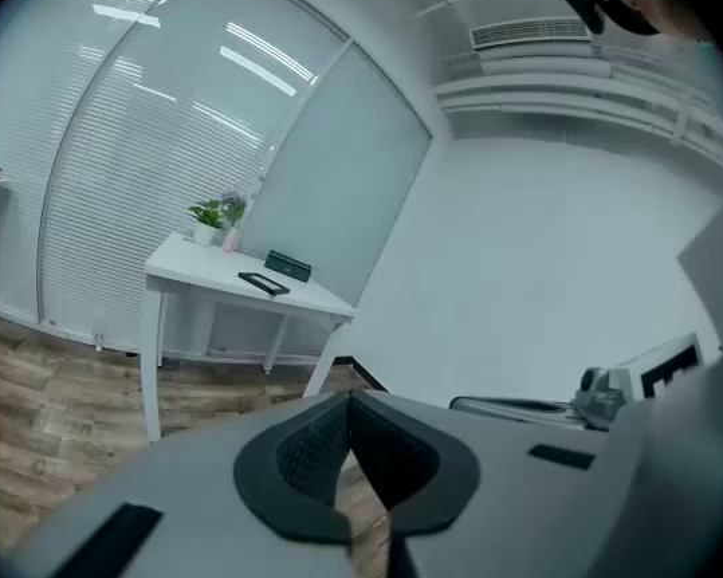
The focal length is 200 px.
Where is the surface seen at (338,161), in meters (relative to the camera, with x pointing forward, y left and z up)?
(1.188, 0.140, 0.827)

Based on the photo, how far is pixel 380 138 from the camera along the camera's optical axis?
4.267 feet

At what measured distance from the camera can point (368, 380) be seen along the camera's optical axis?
1.649m

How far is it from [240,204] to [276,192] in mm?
282

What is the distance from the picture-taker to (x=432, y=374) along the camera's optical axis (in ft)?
4.314

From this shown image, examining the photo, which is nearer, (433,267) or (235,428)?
(235,428)

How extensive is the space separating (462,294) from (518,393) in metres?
0.737

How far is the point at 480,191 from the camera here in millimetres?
1417

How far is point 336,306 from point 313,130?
1.043m

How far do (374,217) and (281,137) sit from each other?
2.864ft

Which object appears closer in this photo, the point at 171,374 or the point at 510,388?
the point at 171,374

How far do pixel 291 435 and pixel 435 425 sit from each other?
0.181ft

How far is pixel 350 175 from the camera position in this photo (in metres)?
1.281

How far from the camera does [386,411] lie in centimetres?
8.2

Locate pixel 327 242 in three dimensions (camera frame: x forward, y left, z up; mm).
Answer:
(1368, 230, 326)

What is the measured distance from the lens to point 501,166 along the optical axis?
1339 millimetres

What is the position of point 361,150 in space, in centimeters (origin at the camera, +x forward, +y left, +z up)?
(125.3, -0.8, 95.6)

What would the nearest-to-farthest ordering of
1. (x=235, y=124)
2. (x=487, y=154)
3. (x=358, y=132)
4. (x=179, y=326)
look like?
1. (x=235, y=124)
2. (x=179, y=326)
3. (x=358, y=132)
4. (x=487, y=154)

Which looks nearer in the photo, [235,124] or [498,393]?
[235,124]

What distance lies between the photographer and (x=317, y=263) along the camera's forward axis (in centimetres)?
137.4

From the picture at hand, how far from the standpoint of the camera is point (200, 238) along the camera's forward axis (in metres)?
0.750

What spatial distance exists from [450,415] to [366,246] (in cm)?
157.6

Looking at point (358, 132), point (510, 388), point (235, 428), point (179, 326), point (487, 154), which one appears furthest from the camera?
point (487, 154)
